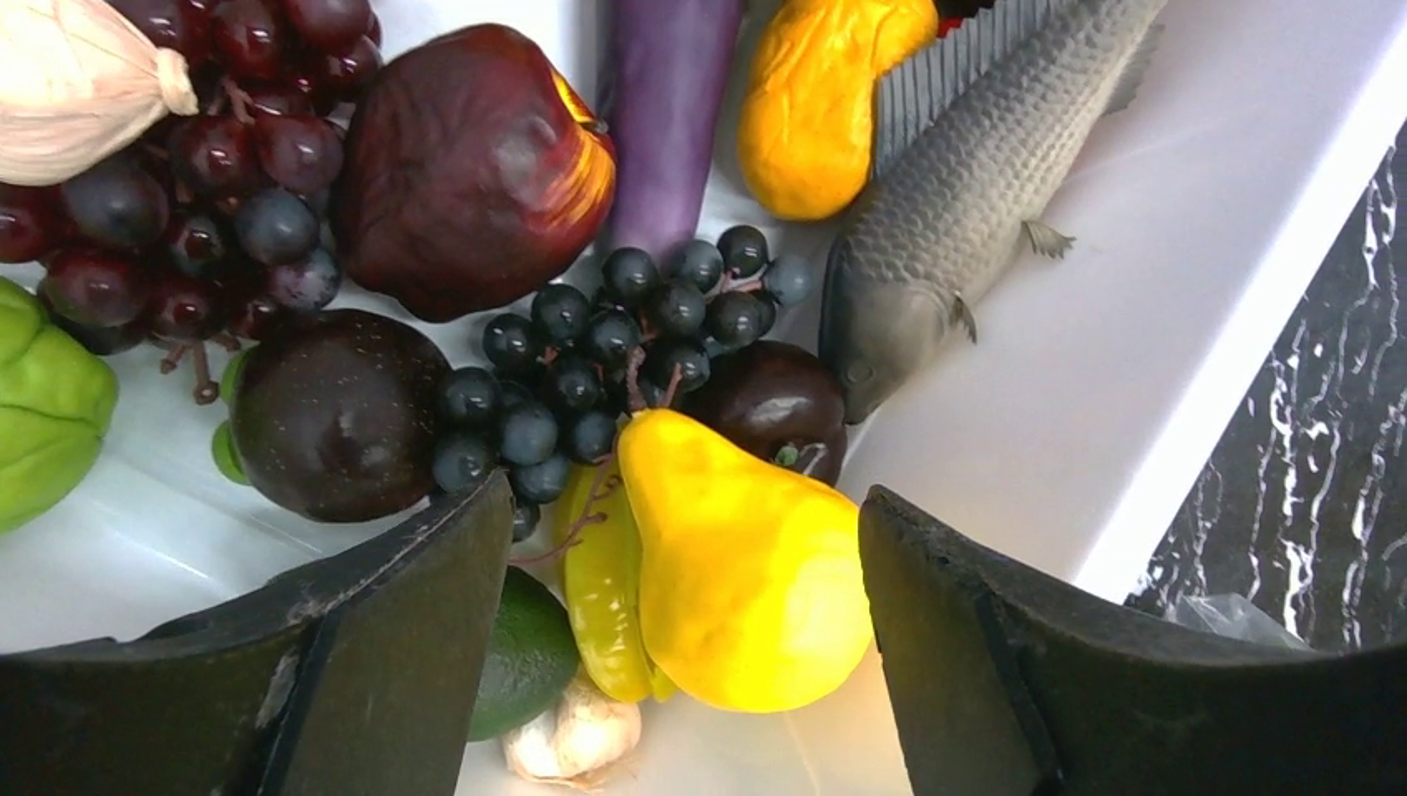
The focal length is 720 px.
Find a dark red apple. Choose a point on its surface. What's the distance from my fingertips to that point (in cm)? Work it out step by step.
Where the fingertips would meet: pixel (681, 495), depth ≈ 14.9 cm
Dark red apple: pixel (473, 166), depth ≈ 18.6 cm
Ahead = object depth − fingertip depth = 18.6 − 14.9 = 3.7 cm
Right of the fingertips ≈ -5.4 cm
Down from the fingertips ≈ -8.1 cm
Distance = √(ahead² + right² + down²) = √(3.7² + (-5.4)² + (-8.1)²) = 10.4 cm
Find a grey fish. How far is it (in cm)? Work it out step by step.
Pixel: (963, 199)
Edges: (872, 154), (1072, 239)
Size in pixels = √((1072 − 872)² + (239 − 154)²) = 217 px
Actual size ≈ 7.6 cm
Distance = focal length × actual size / size in pixels = 720 × 7.6 / 217 = 25.2 cm
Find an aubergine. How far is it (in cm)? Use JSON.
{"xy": [664, 100], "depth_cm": 23.1}
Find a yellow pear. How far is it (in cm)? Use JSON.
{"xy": [747, 572], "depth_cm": 18.3}
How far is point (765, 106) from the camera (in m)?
0.24
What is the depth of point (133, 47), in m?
0.16
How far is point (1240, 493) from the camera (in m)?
0.40
